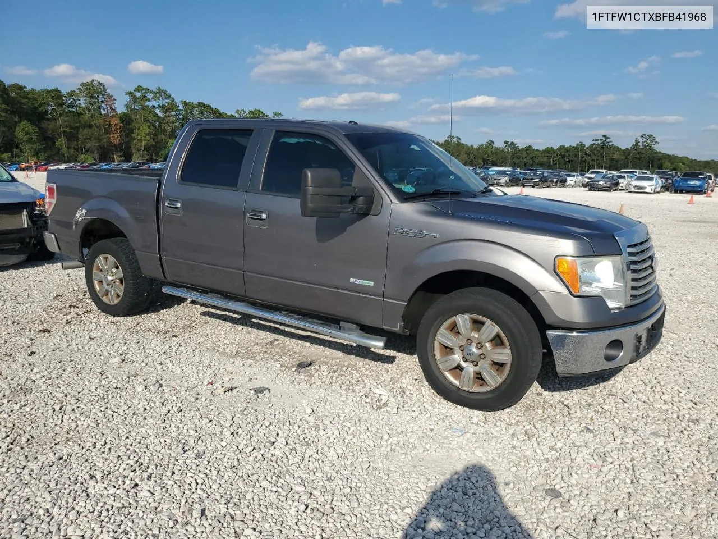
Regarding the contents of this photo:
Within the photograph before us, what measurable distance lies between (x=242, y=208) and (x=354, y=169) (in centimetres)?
110

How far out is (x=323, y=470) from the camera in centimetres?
314

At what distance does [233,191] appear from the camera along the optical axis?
4.80m

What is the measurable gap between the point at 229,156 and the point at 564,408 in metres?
3.52

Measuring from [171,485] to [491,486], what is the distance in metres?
1.75

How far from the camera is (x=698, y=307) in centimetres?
651

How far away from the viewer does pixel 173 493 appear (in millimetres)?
2883

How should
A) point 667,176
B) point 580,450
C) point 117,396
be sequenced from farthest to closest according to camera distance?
1. point 667,176
2. point 117,396
3. point 580,450

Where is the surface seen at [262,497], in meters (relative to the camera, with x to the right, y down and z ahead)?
(-0.51, 1.20, 2.88)

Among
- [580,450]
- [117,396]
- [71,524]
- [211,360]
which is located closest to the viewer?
[71,524]

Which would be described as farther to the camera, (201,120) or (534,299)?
(201,120)

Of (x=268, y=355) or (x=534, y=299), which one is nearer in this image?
(x=534, y=299)

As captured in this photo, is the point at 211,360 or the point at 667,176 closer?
the point at 211,360

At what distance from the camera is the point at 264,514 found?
2738mm

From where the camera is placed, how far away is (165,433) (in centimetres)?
350

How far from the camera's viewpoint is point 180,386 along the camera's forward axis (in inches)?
166

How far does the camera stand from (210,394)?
4086mm

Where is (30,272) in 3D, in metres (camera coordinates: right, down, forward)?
(-4.89, 0.05, 8.10)

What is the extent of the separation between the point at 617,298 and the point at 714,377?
170cm

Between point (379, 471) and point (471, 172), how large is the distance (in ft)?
9.98

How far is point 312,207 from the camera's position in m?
3.79

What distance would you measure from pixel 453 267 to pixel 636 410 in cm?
170

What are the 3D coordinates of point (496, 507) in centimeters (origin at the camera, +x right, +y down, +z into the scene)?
(72, 124, 284)
